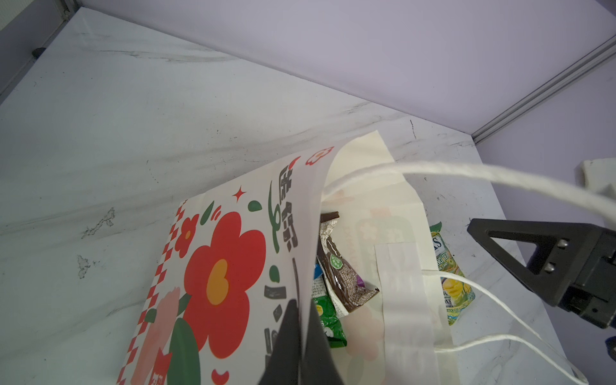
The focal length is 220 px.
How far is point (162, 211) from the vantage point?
333 millimetres

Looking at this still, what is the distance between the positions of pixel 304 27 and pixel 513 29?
1.595 feet

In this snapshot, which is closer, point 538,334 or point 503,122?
point 538,334

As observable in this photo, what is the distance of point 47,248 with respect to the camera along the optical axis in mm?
272

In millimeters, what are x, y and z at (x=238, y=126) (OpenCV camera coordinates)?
(-132, -120, 447)

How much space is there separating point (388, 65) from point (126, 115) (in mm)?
600

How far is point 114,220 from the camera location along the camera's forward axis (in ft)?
1.010

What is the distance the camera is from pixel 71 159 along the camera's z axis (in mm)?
321

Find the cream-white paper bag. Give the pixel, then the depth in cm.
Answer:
(226, 266), 14.1 cm

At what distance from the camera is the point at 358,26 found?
0.501m

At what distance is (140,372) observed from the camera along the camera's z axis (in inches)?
7.16

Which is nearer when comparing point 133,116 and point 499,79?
point 133,116

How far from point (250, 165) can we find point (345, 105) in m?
0.327

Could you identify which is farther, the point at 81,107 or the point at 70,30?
the point at 70,30

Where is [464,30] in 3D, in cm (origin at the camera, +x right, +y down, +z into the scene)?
(37.9, -34.7, 50.7)

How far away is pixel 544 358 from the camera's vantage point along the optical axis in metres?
0.462

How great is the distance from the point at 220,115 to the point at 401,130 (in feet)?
1.621

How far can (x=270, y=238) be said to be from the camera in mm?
118
